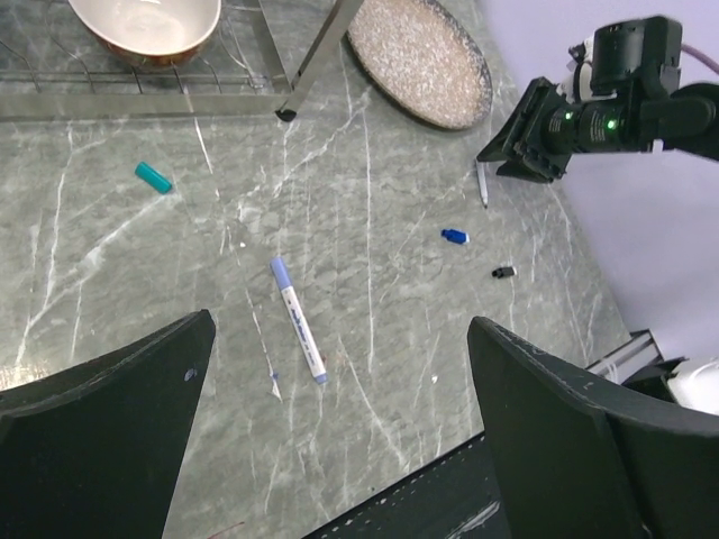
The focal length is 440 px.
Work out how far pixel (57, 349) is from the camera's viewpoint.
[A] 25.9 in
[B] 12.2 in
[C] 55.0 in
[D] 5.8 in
B
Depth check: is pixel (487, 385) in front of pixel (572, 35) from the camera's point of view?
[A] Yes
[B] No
A
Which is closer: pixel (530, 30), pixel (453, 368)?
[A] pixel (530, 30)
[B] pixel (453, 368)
B
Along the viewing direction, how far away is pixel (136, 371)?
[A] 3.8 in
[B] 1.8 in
A
